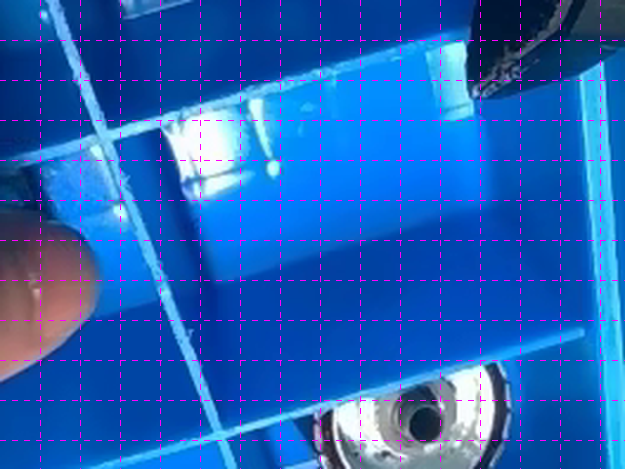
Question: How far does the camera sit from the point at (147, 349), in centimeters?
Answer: 15.2 cm

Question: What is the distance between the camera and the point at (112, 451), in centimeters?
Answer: 13.6 cm

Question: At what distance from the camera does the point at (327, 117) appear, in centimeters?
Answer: 15.1 cm

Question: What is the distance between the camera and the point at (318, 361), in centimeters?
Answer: 14.2 cm

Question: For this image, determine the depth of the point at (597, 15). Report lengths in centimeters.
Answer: 7.5 cm

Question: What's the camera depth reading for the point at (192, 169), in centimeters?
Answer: 15.1 cm

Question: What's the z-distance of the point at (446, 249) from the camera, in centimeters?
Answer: 15.6 cm

